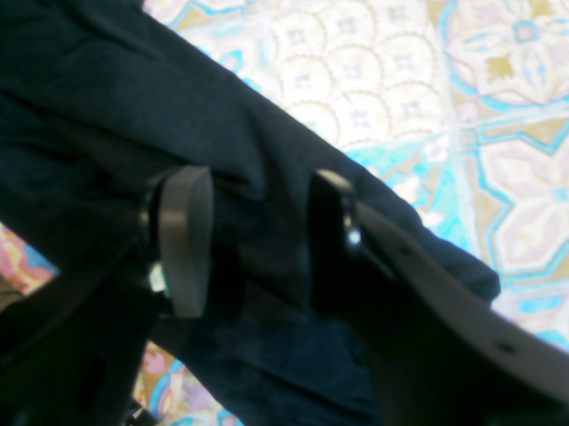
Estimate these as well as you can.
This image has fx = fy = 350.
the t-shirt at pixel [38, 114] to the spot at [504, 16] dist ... 26 cm.
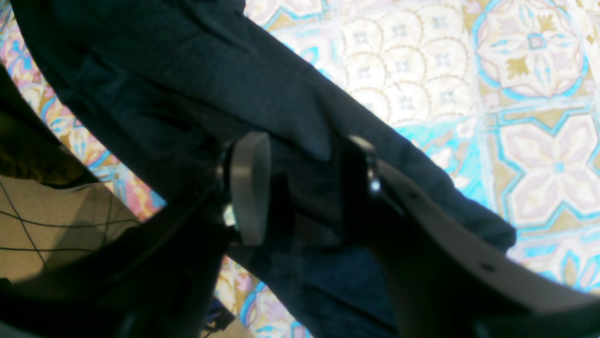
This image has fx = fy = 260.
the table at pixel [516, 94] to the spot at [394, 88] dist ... 8 cm.
